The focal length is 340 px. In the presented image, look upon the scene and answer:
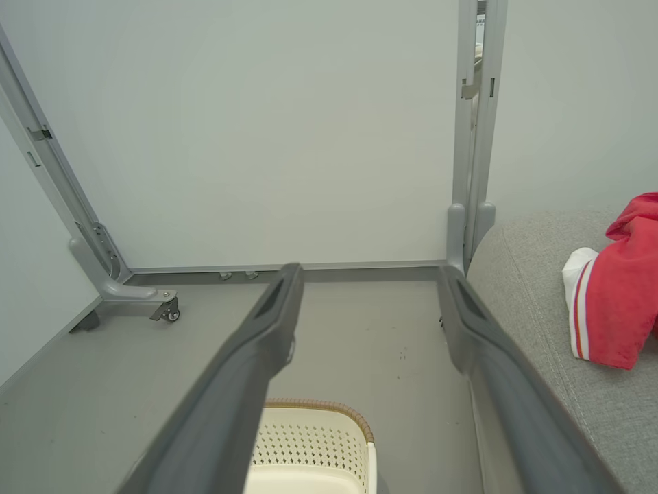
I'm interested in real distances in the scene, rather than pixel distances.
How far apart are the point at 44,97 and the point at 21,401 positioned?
702 millimetres

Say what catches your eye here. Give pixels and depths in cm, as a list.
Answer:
- seat (639,425): 21.1 cm
- basket (310,446): 51.5 cm

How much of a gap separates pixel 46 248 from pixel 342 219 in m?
0.688

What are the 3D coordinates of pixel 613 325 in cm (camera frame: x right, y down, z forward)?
(21.7, 6.0, 23.6)

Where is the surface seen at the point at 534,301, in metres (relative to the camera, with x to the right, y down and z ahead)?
(0.222, 0.059, 0.344)

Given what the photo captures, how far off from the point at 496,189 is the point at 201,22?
701 mm

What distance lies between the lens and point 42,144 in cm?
84.6

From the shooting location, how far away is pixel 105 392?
2.548 ft

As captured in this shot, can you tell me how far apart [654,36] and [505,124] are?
0.285 metres

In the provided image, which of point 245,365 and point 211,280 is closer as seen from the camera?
point 245,365

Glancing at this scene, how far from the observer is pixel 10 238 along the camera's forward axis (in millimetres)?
739

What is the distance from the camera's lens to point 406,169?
29.45 inches

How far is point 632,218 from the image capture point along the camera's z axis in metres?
0.299

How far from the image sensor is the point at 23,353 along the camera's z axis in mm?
761

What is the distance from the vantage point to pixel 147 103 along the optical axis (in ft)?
2.548

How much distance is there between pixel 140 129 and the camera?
812 millimetres

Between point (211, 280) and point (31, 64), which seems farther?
point (211, 280)

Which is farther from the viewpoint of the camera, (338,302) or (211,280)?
(211,280)
